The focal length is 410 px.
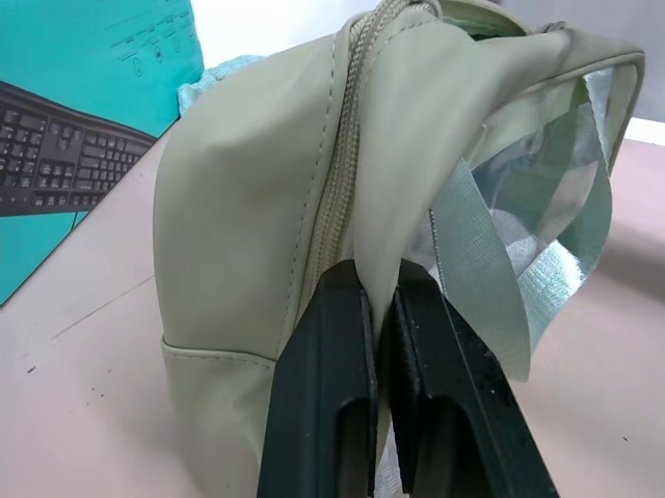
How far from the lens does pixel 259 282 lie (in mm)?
108

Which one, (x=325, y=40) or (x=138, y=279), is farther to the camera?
(x=138, y=279)

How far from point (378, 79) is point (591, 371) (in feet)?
0.685

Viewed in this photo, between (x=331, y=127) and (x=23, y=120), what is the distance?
27.8 cm

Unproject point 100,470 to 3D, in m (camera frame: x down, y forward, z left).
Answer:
(0.099, 0.177, 0.104)

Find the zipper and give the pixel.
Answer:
[338,197]

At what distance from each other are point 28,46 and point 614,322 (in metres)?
0.419

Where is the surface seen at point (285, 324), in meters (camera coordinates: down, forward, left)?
(0.021, 0.111, 0.013)

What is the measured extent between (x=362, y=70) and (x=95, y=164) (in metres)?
0.328

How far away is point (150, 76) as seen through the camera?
0.428 m

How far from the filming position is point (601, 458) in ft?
0.589

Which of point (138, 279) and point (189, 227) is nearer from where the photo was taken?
point (189, 227)

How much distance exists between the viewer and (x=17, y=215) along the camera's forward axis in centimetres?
26.3

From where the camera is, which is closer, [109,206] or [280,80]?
[280,80]

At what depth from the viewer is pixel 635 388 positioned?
0.683 feet

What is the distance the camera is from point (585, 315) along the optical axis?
0.811 feet

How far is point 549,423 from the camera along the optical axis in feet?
0.631

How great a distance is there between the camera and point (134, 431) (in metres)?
0.192
